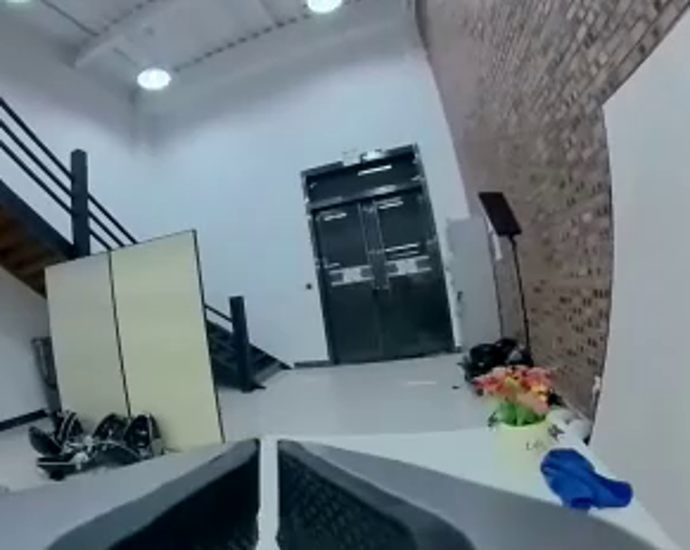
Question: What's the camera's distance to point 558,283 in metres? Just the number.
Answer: 2.49

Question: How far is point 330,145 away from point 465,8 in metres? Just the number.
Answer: 3.20

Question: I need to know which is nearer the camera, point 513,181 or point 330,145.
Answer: point 513,181

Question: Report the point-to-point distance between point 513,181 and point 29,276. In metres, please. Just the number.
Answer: 5.53

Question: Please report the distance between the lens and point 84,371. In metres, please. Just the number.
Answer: 2.67

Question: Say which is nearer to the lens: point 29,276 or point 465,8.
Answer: point 465,8

